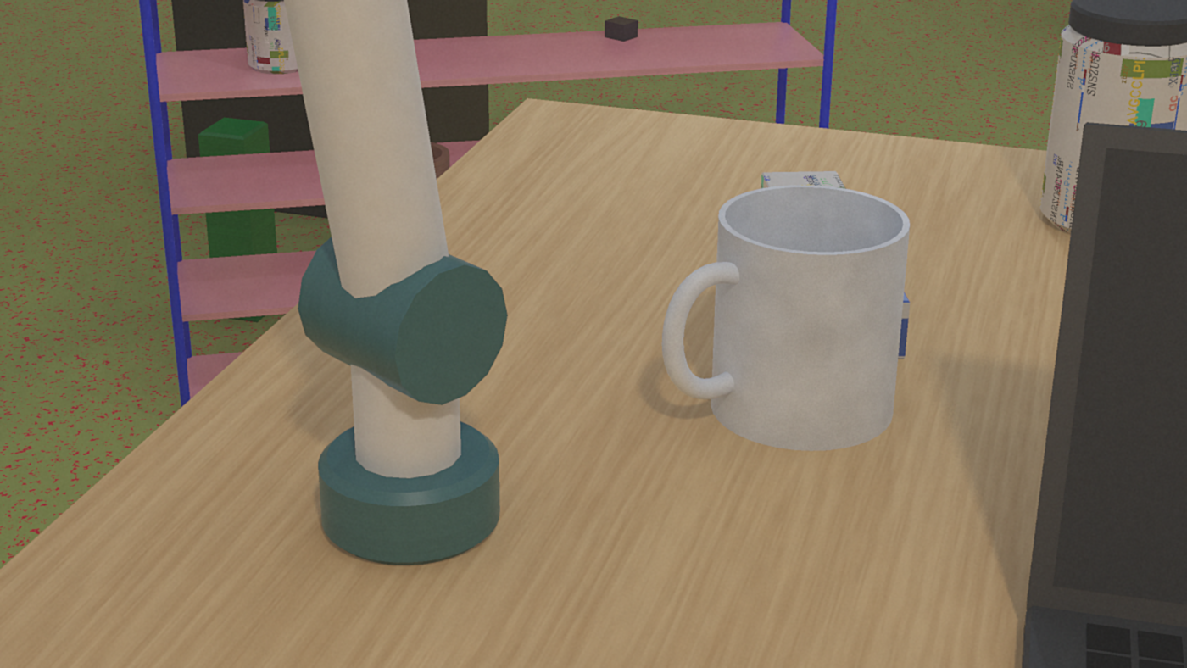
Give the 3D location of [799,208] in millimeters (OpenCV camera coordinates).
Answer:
(101, -61, 865)

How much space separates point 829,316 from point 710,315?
17.2 cm

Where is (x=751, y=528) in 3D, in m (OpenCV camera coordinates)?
(0.068, 0.084, 0.762)

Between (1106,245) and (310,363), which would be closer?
(1106,245)

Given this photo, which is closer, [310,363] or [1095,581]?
[1095,581]

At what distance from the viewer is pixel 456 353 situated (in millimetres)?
706

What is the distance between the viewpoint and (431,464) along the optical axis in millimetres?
730

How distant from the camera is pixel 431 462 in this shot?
730 mm

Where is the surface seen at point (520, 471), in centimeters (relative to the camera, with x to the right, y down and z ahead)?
(-3.4, 6.3, 80.5)

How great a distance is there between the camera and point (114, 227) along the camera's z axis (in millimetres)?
2792

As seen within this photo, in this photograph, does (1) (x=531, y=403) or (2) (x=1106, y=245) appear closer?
(2) (x=1106, y=245)

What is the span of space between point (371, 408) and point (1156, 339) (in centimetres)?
31.0

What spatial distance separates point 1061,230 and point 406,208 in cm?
54.1

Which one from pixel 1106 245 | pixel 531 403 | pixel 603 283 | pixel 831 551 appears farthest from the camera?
pixel 603 283

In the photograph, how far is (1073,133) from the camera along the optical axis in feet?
3.432

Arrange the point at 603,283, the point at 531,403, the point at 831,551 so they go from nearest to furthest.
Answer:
the point at 831,551, the point at 531,403, the point at 603,283

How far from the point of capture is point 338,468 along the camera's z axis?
73.6cm

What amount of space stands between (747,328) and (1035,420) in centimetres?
15.6

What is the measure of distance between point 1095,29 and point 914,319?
212mm

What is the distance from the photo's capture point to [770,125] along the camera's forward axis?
4.129 ft

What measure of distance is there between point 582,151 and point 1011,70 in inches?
101.85

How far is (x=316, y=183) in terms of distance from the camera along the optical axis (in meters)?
2.158

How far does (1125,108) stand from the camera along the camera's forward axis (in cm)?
102.2
